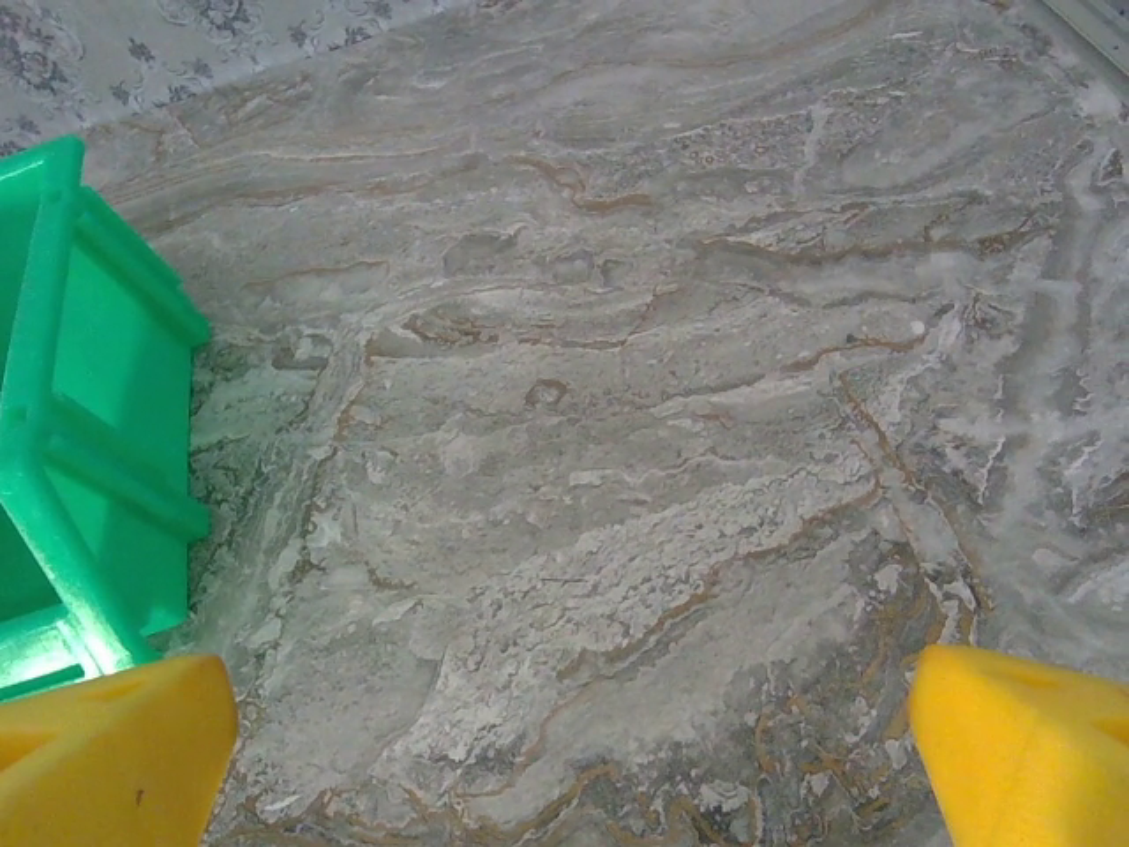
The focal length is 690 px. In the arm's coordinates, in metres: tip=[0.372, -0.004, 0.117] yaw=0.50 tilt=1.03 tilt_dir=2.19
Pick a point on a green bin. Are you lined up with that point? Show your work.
Green bin: at (103, 330)
Spot straight below the gripper: (656, 769)
Offset right in the picture ≈ -0.164 m
Offset up in the picture ≈ 0.129 m
Picture right, in the arm's axes = (cos(yaw), sin(yaw)) = (cos(0.50), sin(0.50)) = (0.878, 0.479)
Picture up, in the arm's axes = (-sin(yaw), cos(yaw)) = (-0.479, 0.878)
Move = offset right × picture right + offset up × picture up = -0.164 × (0.878, 0.479) + 0.129 × (-0.479, 0.878) = (-0.206, 0.035) m
New position = tip + move = (0.372, -0.004) + (-0.206, 0.035) = (0.166, 0.031) m
Length of the move = √((-0.206)² + 0.035²) = 0.209 m
Lined up (within 0.02 m)? 0.209 ≥ 0.02, so no
